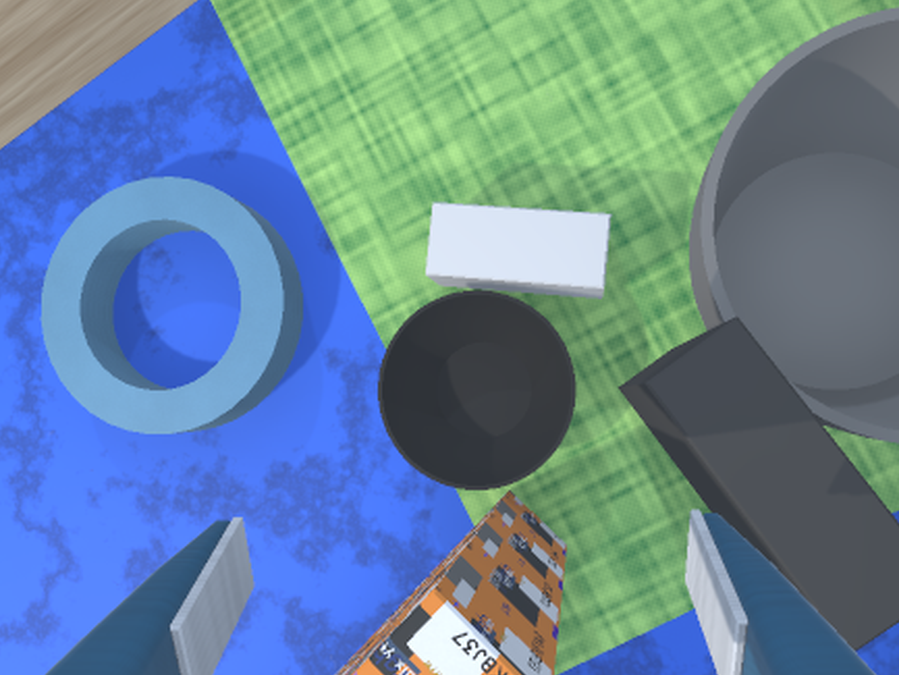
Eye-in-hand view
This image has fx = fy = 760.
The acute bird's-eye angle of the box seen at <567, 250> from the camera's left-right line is 6 degrees.
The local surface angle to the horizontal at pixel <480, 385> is 0 degrees.
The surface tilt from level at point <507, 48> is 0 degrees.
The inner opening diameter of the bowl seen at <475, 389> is 0.078 meters.
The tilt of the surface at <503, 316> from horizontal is 56 degrees.
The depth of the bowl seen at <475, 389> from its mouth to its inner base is 0.027 meters.
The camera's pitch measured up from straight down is 11 degrees.
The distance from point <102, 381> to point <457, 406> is 0.158 meters.
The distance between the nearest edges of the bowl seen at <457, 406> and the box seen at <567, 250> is 0.004 meters.
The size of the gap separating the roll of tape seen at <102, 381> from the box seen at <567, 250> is 0.065 meters.
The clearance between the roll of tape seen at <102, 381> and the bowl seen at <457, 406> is 0.049 meters.
